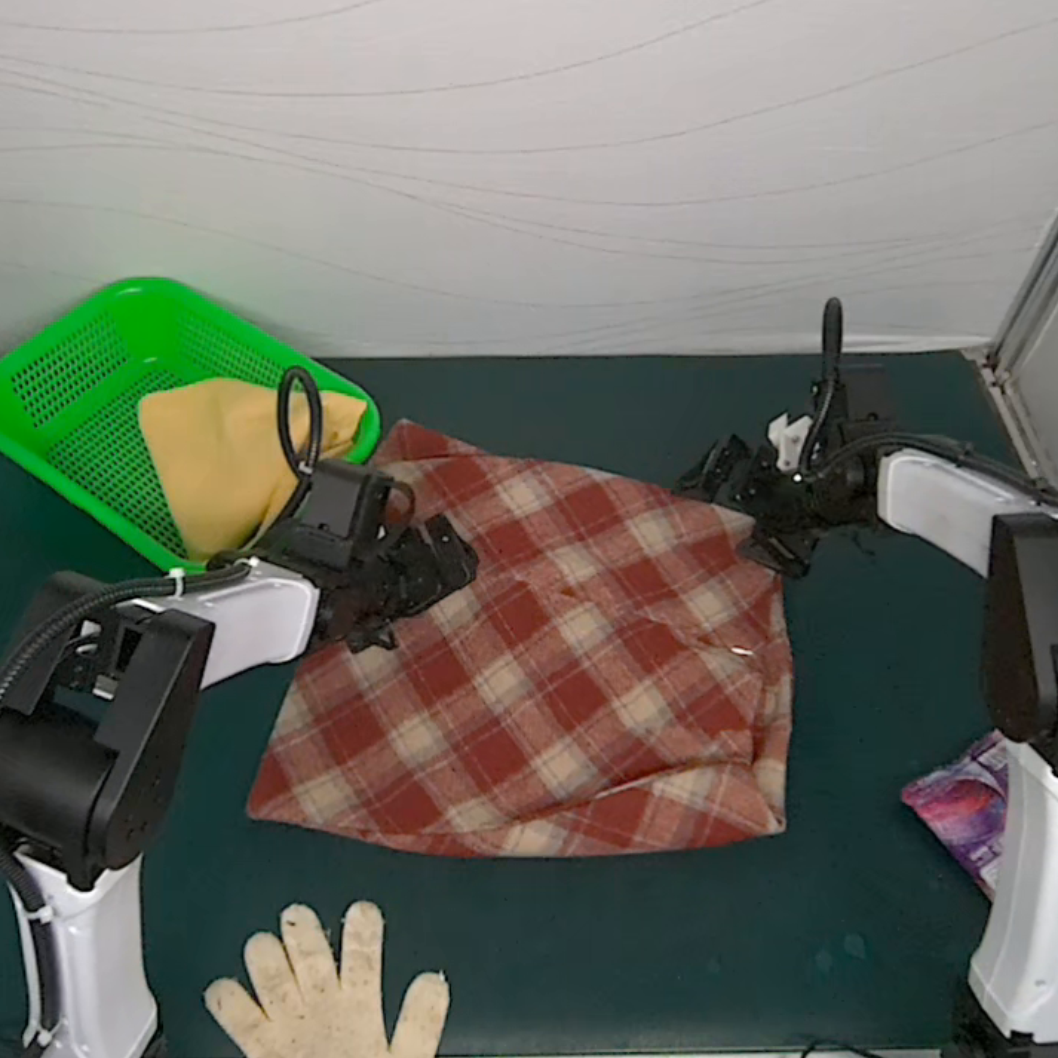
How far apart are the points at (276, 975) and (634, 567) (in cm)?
47.8
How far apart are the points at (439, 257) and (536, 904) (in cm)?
64.7
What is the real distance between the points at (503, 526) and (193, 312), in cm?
42.0
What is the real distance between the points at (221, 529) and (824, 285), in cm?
70.2
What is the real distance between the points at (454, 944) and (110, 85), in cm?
80.8
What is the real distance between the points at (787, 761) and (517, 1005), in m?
0.295
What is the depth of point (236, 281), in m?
1.196
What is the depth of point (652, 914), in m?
0.861
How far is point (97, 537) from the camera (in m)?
0.980
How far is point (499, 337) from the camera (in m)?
1.246
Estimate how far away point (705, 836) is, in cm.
85.7
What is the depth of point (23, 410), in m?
1.134
